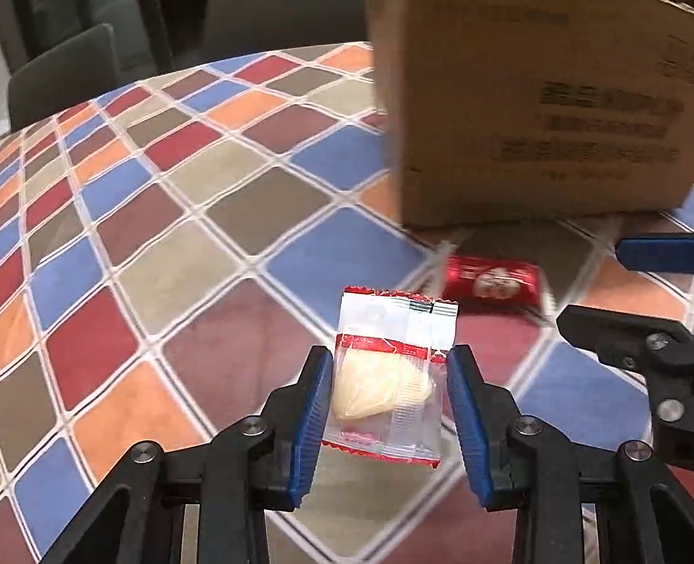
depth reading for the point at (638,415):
0.134 m
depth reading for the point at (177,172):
0.286 m
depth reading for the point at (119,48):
1.121 m
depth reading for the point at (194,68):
0.452 m
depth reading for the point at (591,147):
0.162 m
